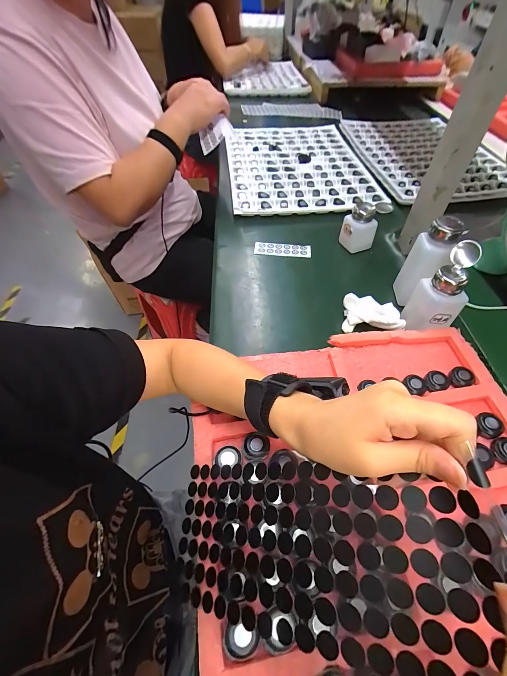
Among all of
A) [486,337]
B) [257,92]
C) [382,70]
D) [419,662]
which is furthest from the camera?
[257,92]

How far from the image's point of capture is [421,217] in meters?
0.486

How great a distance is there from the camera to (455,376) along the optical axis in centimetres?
34.0

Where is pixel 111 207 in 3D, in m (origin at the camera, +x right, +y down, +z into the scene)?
(-0.283, -0.259, 0.623)

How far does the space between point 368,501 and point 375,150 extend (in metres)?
0.962

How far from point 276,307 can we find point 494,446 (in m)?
0.342

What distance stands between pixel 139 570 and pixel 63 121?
2.270 feet

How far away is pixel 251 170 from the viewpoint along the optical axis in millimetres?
773

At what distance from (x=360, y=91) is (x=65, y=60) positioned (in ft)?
3.526

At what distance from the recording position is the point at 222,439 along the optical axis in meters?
0.312

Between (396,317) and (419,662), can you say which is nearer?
(419,662)

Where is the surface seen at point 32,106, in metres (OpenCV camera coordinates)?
(-0.353, -0.371, 0.524)

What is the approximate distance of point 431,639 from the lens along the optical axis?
0.402 ft

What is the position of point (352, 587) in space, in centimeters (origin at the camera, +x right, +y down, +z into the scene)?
(5.9, 14.7, 14.8)

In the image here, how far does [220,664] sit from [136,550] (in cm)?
13.0

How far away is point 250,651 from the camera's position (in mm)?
197

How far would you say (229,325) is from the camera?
44.9cm

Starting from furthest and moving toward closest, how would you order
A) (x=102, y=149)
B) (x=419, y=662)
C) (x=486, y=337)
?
(x=102, y=149)
(x=486, y=337)
(x=419, y=662)

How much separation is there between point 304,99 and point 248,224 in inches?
35.98

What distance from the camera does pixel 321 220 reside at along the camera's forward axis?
0.644 metres

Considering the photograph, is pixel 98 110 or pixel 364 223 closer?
pixel 364 223

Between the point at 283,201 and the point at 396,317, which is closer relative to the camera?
the point at 396,317

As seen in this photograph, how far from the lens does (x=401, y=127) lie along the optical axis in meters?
0.922
